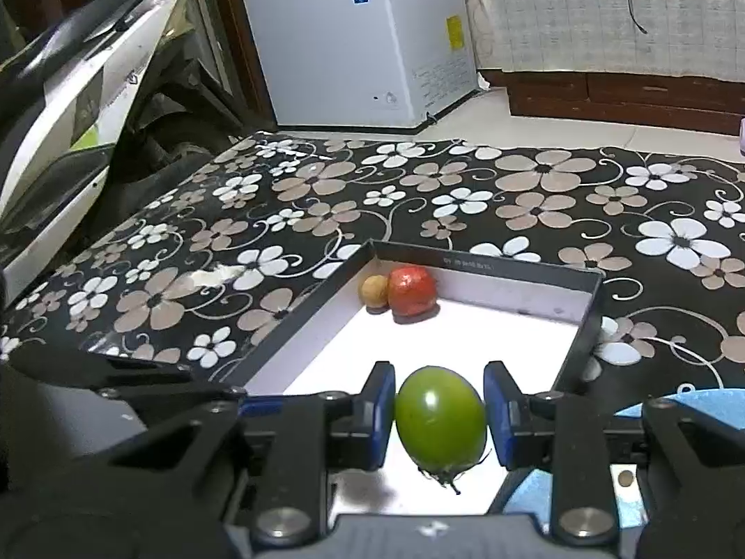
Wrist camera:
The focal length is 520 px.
Q: If the two objects were slid sideways until they lined up along the camera's line of sight, which would block the other from view, the green fruit @ x=437, y=410 or the scooter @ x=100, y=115?
A: The green fruit
Q: From the camera's view, the green fruit @ x=437, y=410 is on which side of the scooter: left or right?
A: Right
Q: If this image were rotated a full 360 degrees, on which side of the green fruit @ x=437, y=410 would the scooter be, left or right?
A: Left
Q: Would the green fruit @ x=437, y=410 need a longer hook than the scooter to pull it in to the camera?
A: No
